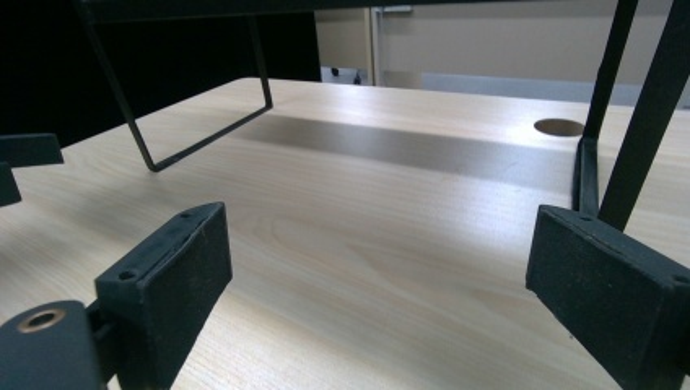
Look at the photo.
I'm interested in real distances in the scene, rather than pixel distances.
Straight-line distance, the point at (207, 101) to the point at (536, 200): 42.9cm.
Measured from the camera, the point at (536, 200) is 24.5cm away.
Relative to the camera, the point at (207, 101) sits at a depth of 49.2cm.
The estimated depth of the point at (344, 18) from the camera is 159.6cm.
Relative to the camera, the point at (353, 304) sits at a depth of 18.6cm.
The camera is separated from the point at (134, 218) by 26.6cm.
